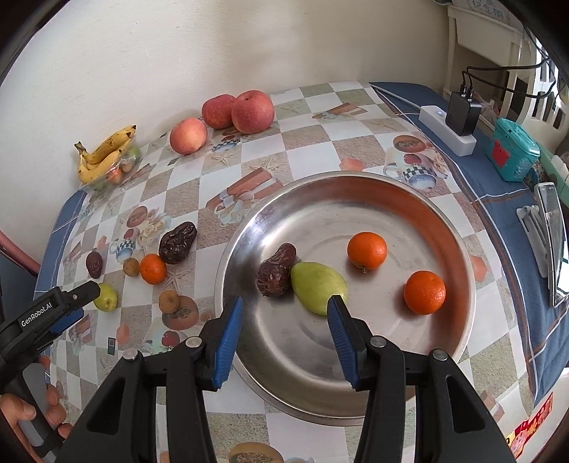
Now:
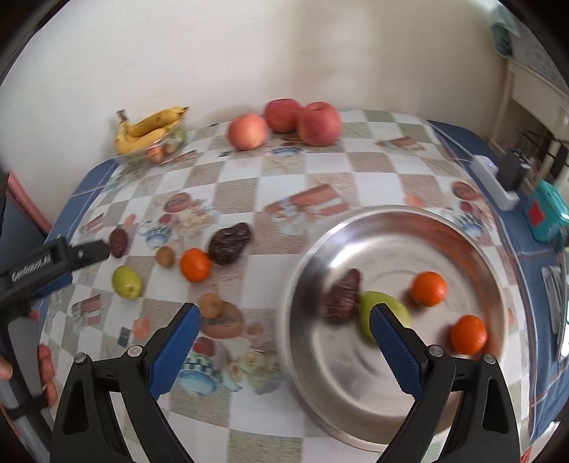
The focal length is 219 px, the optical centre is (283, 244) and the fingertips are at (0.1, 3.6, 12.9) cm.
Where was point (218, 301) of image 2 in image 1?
[174, 296]
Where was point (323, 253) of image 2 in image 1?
[253, 235]
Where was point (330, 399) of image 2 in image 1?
[282, 377]
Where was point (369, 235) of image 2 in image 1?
[300, 208]
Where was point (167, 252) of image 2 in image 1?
[131, 263]
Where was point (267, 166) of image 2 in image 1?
[208, 164]
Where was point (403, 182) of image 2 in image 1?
[339, 148]
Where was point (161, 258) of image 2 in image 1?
[127, 269]
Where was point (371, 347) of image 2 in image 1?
[317, 318]
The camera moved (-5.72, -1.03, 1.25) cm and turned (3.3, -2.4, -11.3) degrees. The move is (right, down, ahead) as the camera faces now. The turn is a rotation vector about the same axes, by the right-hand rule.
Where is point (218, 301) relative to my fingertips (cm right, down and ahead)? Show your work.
In image 1: (174, 296)
Lens distortion: too large to triangulate
Depth ~ 20.3 cm
Right of the camera ~ -6.4 cm
Down from the camera ~ 5.6 cm
From the fingertips = (right, down, depth) - fingertips = (-6.4, 5.6, 20.3) - (0.1, 3.6, 12.9) = (-6.5, 2.0, 7.4) cm
Between the fingers? no
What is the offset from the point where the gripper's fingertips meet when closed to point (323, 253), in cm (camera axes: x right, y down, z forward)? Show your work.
In image 1: (253, 235)
Lens distortion: small
With the camera's turn undone = (253, 235) rotated by (-3.3, 2.4, 11.3) degrees = (263, 243)
Disparity in x = 263 - 323 = -60 px
Pixels from centre = 263 - 283 = -20 px
Depth = (focal length * move right - pixels from centre * move ahead) / disparity = (219 * (-5.72) - (-20) * 1.25) / (-60) = (-1252.68 - (-25)) / (-60) = -1227.68 / (-60) = 20.5 cm
Right of the camera = (x - centre x) * depth / focal length = (323 - 283) * 20.5 / 219 = 3.7 cm
Down from the camera = (y - centre y) * depth / focal length = (253 - 244) * 20.5 / 219 = 0.8 cm
From the fingertips = (right, down, depth) - fingertips = (3.7, 0.8, 20.5) - (0.1, 3.6, 12.9) = (3.6, -2.8, 7.6) cm
Between the fingers? no
